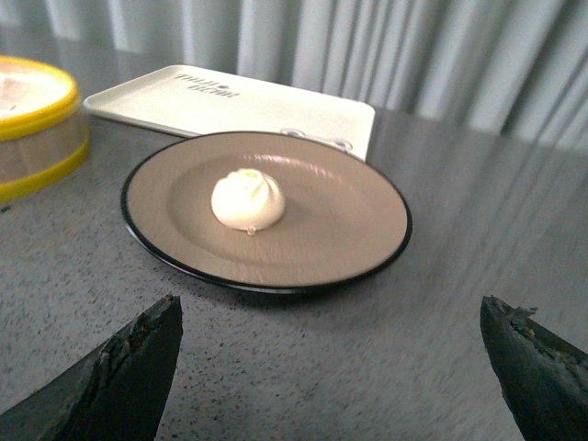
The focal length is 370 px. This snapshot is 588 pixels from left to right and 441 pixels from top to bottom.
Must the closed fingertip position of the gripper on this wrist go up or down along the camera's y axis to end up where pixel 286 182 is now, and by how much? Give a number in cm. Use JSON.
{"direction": "up", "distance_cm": 6.3}

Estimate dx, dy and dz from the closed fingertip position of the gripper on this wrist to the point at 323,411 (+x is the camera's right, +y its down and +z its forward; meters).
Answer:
(0.008, 0.081, 0.102)

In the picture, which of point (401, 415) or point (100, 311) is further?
point (100, 311)

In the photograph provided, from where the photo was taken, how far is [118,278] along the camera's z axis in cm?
25.9

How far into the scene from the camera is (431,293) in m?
0.291

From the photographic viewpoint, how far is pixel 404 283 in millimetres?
296

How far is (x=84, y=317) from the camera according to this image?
0.230 m

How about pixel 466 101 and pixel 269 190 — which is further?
pixel 466 101

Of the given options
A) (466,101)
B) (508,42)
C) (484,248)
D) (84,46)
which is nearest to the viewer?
(484,248)

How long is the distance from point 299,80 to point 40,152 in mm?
502

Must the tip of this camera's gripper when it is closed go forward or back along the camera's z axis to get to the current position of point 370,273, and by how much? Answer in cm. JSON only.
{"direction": "forward", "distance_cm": 12.5}

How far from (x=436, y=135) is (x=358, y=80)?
0.627 ft

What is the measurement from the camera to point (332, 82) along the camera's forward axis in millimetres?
696

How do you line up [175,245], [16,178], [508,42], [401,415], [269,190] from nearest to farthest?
1. [401,415]
2. [175,245]
3. [269,190]
4. [16,178]
5. [508,42]

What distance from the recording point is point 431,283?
11.82 inches

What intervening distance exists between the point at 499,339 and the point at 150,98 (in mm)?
570

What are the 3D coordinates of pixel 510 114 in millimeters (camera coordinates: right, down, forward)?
(401, -206, 674)

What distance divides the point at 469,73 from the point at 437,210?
395mm

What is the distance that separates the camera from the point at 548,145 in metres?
0.624

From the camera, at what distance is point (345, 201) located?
32.6cm

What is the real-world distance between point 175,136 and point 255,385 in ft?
1.125

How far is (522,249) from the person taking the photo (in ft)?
1.179

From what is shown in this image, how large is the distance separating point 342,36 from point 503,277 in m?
0.506

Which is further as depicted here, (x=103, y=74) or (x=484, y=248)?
(x=103, y=74)

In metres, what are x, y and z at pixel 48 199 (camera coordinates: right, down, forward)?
(-0.217, -0.022, 0.320)

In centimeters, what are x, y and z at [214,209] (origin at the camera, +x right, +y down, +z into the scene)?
(-6.2, -1.2, 28.4)

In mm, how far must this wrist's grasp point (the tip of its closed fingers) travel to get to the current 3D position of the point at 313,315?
161
